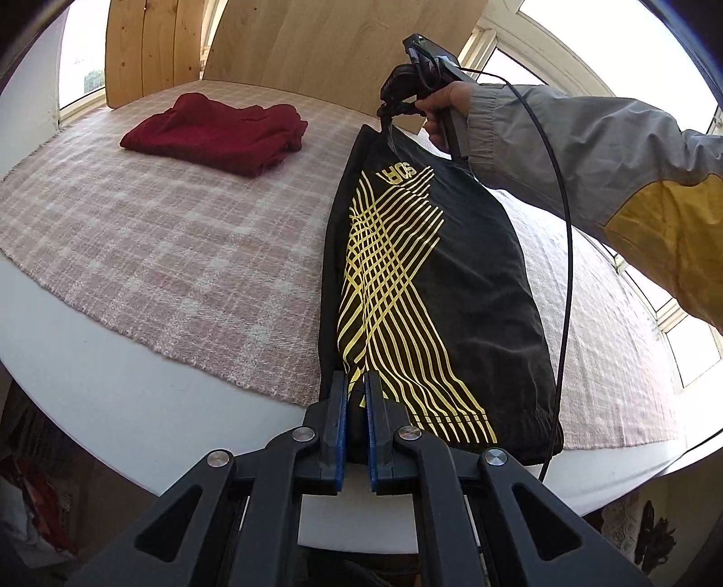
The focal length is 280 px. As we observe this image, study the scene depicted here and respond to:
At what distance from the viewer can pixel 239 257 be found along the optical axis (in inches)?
7.17

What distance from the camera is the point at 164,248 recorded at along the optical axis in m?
0.163

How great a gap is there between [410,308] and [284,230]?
0.377ft

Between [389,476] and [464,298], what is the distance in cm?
18.4

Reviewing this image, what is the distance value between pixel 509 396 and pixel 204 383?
199 mm

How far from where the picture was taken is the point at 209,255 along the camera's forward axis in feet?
0.570

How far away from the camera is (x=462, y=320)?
0.203 m

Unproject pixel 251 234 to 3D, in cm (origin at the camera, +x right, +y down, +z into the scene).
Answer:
(-8.0, -5.6, 19.7)

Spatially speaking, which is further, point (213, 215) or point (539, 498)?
point (213, 215)

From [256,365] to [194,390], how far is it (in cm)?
3.9

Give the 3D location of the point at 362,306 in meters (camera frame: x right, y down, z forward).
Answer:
(0.003, 0.000, 0.176)

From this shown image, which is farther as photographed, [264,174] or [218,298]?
[264,174]

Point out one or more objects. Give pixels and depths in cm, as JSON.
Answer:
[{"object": "folded dark red garment", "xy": [222, 133], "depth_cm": 24.3}, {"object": "pink plaid cloth", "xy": [181, 235], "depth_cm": 17.4}]

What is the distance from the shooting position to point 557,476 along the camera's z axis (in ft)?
0.537

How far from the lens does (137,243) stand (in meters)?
0.156

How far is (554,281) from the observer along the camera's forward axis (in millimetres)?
352

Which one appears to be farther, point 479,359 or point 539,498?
point 479,359

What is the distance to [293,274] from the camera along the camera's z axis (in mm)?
189
